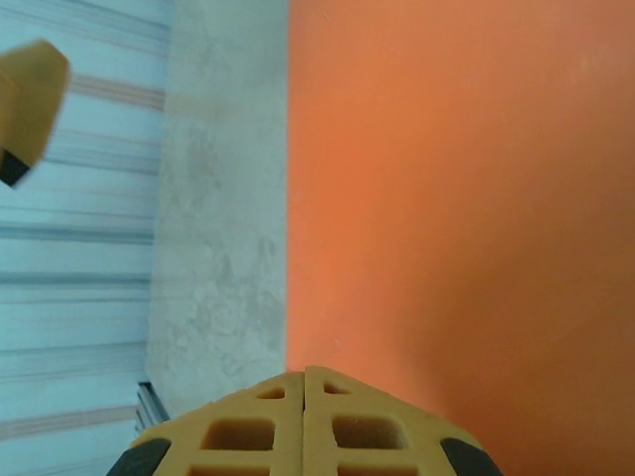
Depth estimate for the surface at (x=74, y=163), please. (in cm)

64 centimeters or so.

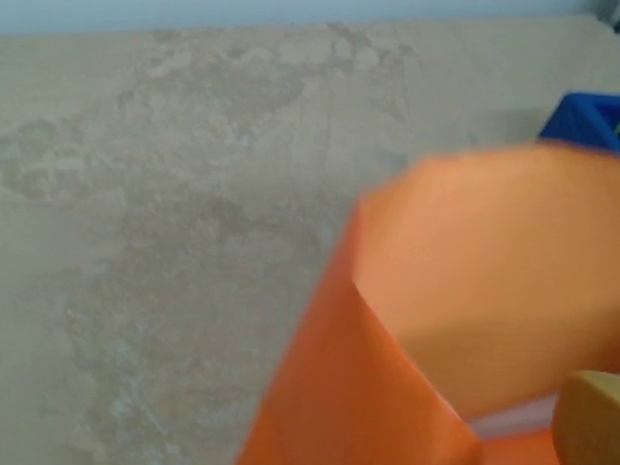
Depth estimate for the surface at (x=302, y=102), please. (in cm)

47 centimeters or so.

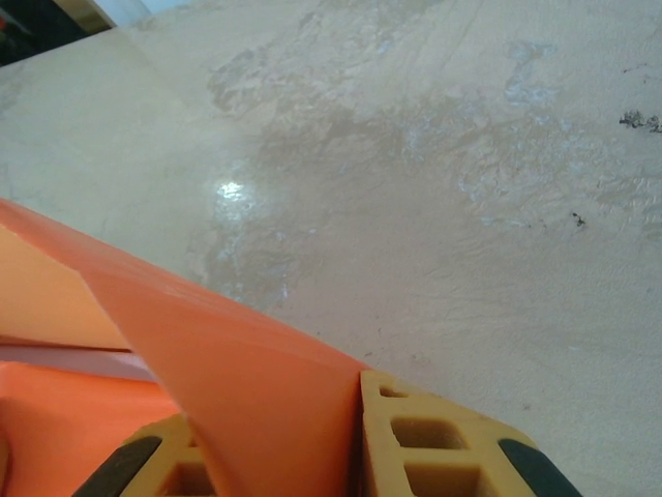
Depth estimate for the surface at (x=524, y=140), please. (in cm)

26 centimeters or so.

